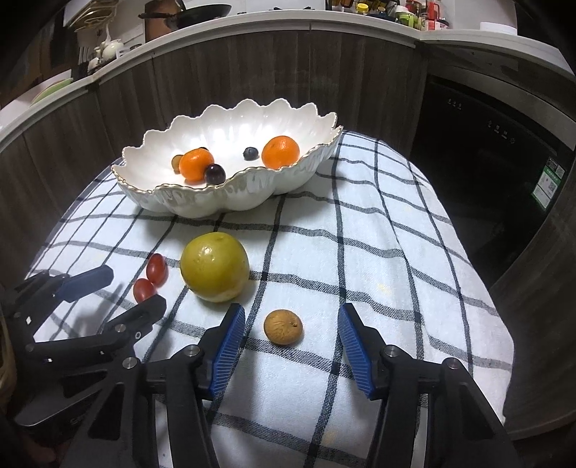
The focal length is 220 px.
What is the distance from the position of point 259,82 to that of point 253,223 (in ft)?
2.194

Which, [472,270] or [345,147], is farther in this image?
[345,147]

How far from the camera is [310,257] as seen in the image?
0.175m

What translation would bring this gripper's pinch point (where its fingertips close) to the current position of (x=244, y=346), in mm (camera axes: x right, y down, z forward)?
(-31, 25, 0)

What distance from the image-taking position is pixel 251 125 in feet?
1.055

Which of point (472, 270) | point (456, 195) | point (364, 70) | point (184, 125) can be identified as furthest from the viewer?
point (364, 70)

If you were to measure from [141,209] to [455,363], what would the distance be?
318 mm

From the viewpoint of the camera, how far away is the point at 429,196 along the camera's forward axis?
22.1 cm

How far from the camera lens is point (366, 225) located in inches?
7.72

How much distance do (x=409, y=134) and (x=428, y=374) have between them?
84.9cm

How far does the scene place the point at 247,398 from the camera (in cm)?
10.6

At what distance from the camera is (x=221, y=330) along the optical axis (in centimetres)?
9.1

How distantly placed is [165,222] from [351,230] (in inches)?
7.52

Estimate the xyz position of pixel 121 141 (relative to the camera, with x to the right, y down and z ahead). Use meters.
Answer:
(-0.803, -0.507, 0.732)

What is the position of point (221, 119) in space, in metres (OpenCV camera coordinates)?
(-0.118, -0.218, 0.318)

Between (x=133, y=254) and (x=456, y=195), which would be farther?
(x=456, y=195)

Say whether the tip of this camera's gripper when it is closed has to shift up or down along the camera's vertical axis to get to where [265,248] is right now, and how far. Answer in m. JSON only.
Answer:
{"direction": "up", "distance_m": 0.037}

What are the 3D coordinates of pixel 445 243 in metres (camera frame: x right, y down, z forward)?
(0.147, -0.005, 0.175)

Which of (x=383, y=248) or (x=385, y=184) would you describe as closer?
(x=383, y=248)

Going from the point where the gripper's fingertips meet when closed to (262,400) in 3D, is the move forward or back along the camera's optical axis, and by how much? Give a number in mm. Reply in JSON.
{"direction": "back", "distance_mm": 24}

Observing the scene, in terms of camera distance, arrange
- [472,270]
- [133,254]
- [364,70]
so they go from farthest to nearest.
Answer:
[364,70], [133,254], [472,270]

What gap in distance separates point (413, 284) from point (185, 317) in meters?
0.164

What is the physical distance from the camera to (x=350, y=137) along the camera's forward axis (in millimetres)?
341

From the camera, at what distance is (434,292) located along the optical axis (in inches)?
5.57

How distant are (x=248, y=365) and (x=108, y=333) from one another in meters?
0.084

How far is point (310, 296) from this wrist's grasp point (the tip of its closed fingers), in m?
0.026

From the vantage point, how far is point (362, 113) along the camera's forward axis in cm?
65.2
